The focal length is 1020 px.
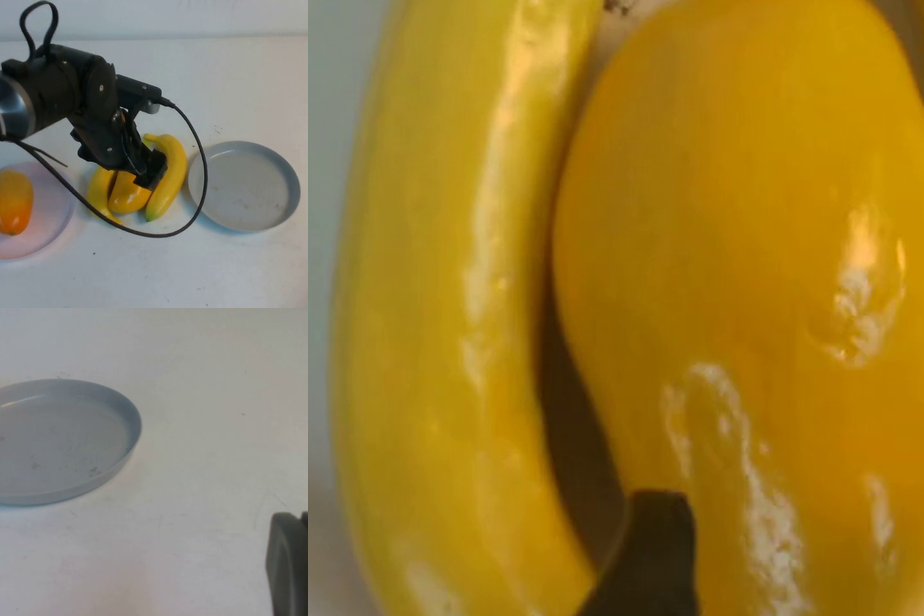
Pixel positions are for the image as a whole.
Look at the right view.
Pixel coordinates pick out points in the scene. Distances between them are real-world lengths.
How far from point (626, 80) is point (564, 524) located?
0.248 ft

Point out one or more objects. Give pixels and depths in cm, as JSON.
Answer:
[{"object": "mango", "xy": [776, 309], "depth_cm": 14.3}, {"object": "banana", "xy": [462, 345], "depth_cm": 16.4}]

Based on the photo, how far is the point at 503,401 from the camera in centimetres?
16.8

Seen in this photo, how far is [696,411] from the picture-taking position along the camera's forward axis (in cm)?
14.9

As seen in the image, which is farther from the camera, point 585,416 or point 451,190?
point 585,416

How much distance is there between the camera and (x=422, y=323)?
0.162 m

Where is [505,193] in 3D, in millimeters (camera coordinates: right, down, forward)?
(-18, -18, 166)

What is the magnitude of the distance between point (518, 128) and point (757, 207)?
44 millimetres

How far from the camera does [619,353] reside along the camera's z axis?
155mm

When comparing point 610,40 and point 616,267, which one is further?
point 610,40

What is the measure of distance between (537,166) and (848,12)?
53 mm

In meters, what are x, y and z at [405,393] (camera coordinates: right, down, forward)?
(-0.033, 0.014, 0.163)

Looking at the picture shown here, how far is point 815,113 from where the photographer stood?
0.481 ft

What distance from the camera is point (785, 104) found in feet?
0.482

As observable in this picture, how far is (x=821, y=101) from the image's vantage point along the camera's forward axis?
14.7 centimetres

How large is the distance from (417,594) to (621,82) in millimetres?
88

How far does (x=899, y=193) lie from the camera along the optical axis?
147 millimetres

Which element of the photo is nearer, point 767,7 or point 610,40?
point 767,7
